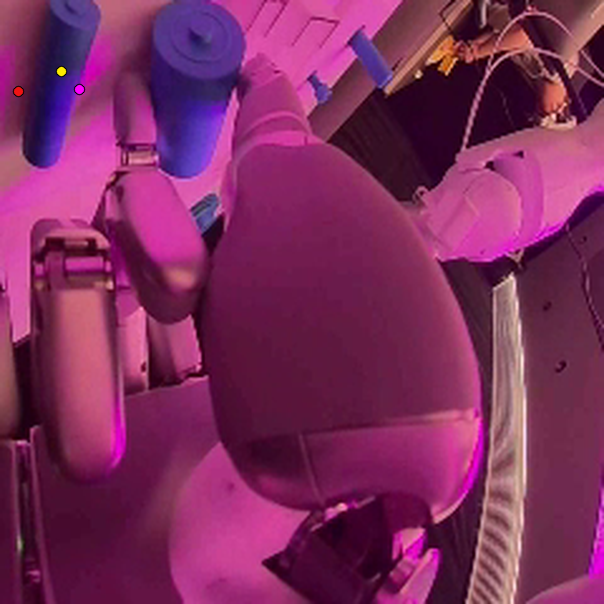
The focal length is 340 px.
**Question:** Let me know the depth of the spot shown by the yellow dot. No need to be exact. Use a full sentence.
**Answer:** From the viewpoint of this photo, the spot shown by the yellow dot is 60 mm away.

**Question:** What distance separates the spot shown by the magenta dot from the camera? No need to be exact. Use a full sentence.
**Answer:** The spot shown by the magenta dot has a depth from the camera of 87 mm.

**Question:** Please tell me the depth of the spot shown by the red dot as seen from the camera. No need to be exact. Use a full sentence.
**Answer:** The spot shown by the red dot appears at a camera distance of 67 mm.

